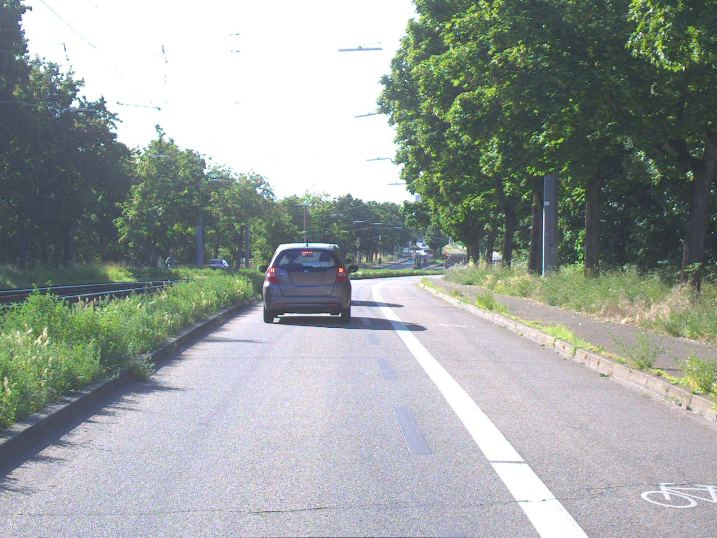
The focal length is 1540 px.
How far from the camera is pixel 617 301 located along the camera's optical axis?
96.9ft

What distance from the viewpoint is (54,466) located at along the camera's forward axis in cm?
1018

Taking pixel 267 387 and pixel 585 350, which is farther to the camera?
pixel 585 350

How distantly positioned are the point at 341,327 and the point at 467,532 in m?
18.8

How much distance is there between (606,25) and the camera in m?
26.6

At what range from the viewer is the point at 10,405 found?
35.8 feet

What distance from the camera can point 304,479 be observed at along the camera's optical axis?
31.8 ft

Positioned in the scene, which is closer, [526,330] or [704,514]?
[704,514]

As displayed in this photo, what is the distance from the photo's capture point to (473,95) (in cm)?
3028

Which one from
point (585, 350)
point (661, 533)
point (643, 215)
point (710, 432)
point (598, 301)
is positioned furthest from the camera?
point (643, 215)

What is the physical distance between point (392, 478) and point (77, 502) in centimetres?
214

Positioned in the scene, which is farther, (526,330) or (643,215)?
(643,215)

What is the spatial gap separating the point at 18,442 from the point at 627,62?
66.6 feet

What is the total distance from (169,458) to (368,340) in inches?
511

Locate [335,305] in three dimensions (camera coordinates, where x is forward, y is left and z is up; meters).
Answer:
(28.08, 0.41, -0.67)

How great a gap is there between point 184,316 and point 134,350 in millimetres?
6395

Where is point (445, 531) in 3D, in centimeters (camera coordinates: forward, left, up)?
(814, -46, -138)

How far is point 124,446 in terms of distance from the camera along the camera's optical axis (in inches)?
444

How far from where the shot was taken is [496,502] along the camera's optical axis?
913 centimetres

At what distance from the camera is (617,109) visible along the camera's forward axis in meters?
29.2

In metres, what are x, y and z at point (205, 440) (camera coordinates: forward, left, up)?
(11.68, 1.16, -1.30)

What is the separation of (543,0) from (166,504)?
18.8 meters

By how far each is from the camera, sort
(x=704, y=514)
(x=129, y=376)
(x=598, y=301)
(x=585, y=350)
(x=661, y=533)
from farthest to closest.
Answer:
(x=598, y=301) → (x=585, y=350) → (x=129, y=376) → (x=704, y=514) → (x=661, y=533)
